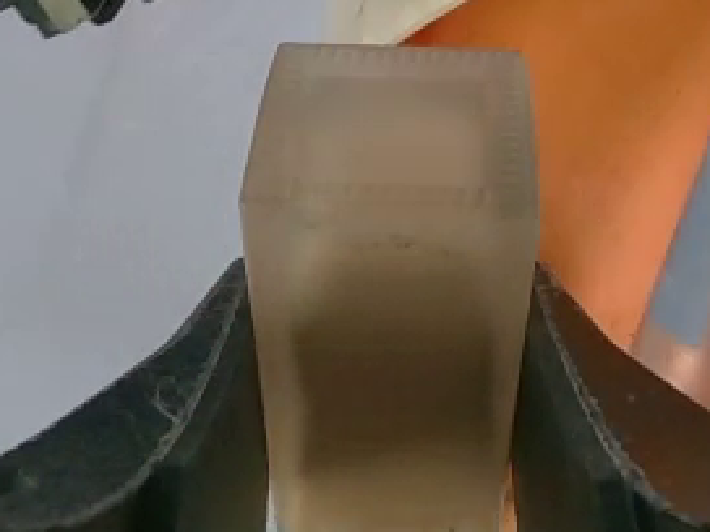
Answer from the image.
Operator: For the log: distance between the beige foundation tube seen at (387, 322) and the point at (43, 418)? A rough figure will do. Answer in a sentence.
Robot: As the crow flies, the beige foundation tube seen at (387, 322) to the point at (43, 418) is 0.63 meters.
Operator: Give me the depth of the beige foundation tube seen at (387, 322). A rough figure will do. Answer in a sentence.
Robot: The z-distance from the camera to the beige foundation tube seen at (387, 322) is 0.12 meters.
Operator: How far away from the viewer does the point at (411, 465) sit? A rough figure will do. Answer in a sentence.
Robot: The distance from the camera to the point at (411, 465) is 0.14 meters.
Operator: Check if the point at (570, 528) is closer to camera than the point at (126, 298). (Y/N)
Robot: Y
